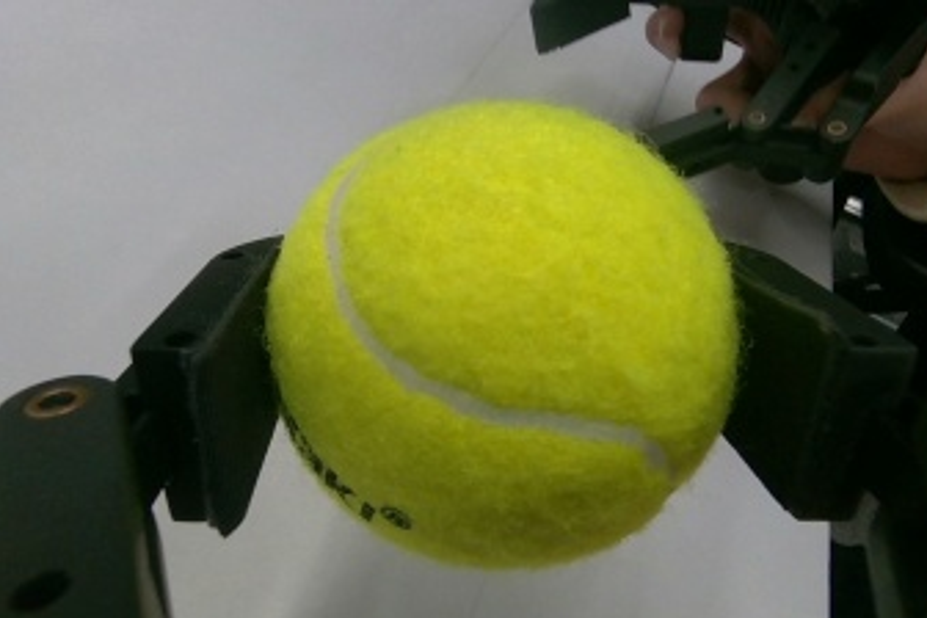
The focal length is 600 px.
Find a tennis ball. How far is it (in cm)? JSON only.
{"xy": [503, 324], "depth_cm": 7.2}
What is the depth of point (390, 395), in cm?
7.5
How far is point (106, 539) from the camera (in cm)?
5.4
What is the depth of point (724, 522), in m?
0.202
